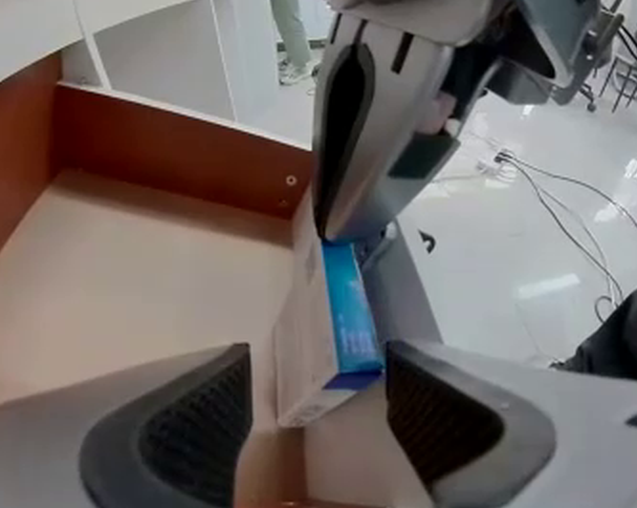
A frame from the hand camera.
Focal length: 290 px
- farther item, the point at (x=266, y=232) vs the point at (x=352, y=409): the point at (x=266, y=232)
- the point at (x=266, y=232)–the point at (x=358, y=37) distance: 24.2 centimetres
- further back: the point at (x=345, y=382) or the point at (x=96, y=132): the point at (x=96, y=132)
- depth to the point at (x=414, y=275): 14.2 centimetres
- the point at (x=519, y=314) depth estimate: 68.4 centimetres
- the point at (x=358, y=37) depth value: 9.8 centimetres
